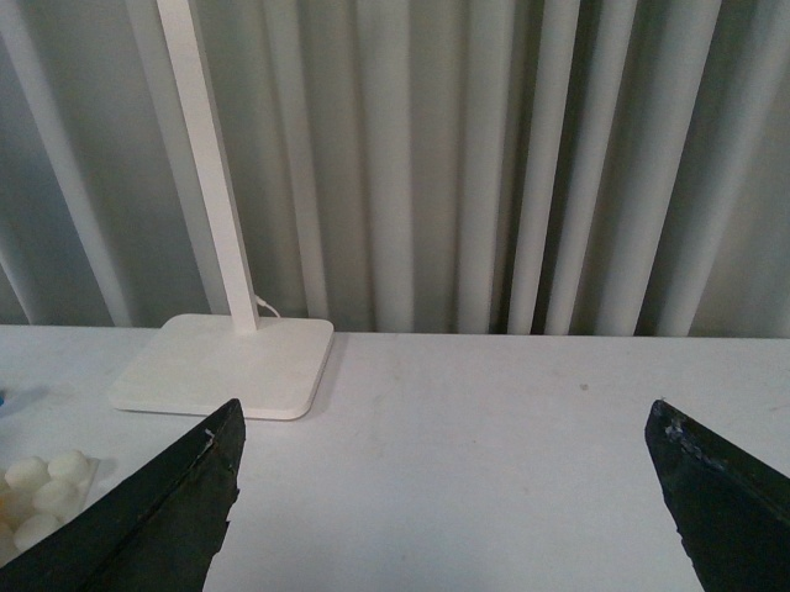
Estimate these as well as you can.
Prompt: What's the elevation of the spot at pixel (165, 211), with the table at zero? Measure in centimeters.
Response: about 13.6cm

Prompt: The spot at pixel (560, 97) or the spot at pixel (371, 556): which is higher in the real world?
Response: the spot at pixel (560, 97)

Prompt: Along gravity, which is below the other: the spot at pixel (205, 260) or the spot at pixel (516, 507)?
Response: the spot at pixel (516, 507)

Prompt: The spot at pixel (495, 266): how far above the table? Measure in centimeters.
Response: about 7.4cm

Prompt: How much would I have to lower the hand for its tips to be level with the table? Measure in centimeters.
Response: about 26.2cm

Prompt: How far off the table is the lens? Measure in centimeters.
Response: about 33.1cm

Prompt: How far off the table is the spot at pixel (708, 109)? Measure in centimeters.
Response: about 25.7cm

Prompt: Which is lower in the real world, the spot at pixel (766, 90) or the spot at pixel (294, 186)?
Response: the spot at pixel (294, 186)

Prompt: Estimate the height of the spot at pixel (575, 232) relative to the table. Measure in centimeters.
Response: about 13.2cm

